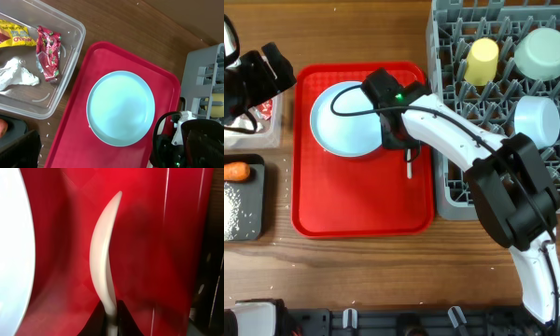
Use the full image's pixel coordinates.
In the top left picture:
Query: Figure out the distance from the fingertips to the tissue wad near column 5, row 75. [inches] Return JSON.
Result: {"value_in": 11.7}
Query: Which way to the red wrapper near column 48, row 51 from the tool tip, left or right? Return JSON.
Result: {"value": "left"}
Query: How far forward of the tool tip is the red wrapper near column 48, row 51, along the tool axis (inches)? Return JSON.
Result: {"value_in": 10.0}
